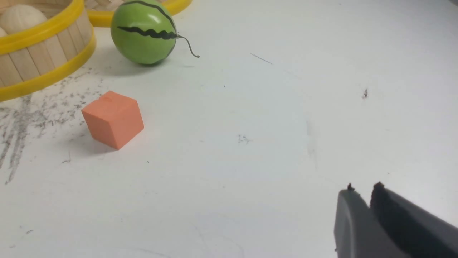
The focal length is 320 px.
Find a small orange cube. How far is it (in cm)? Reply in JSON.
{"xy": [112, 115], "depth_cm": 28.8}
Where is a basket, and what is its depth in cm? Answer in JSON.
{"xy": [45, 51], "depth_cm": 36.4}
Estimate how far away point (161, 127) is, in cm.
32.7
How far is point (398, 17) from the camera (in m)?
0.502
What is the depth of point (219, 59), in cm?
42.1
